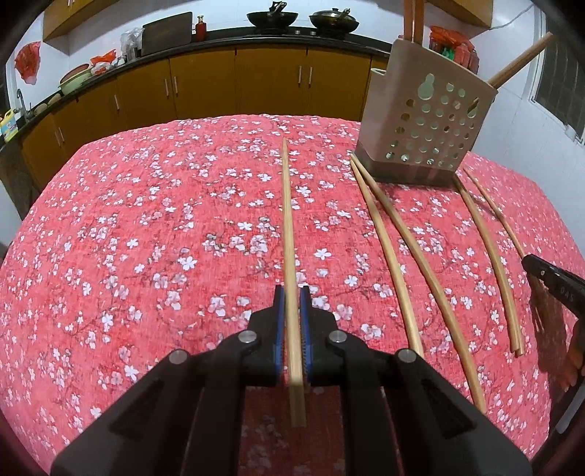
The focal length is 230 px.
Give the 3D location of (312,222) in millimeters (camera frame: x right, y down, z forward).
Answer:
(15, -13, 168)

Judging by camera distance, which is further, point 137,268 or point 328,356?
point 137,268

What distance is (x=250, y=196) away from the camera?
18.2 centimetres

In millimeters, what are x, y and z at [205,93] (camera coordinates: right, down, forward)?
(-480, -812, 997)

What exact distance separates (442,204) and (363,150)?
103mm

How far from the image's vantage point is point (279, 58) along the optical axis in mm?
905

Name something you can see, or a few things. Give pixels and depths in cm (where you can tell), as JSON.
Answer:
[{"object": "dark cutting board", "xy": [166, 33]}, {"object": "red plastic bag", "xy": [27, 60]}, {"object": "red bottle", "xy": [200, 28]}, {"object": "red tablecloth", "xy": [146, 219], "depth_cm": 15.8}, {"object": "green pot", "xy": [74, 78]}]

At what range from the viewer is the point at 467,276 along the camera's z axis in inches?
5.60

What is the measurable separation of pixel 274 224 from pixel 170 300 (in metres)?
0.089

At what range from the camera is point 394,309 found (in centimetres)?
12.6

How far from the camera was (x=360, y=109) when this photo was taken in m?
1.183

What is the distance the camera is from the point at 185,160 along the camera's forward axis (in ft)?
0.700

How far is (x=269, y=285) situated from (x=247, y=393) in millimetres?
64

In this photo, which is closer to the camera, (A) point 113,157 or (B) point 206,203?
(B) point 206,203

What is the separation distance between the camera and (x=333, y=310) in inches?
4.92

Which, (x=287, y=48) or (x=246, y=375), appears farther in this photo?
(x=287, y=48)

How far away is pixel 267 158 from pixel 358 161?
0.096 m

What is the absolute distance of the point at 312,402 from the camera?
0.091m
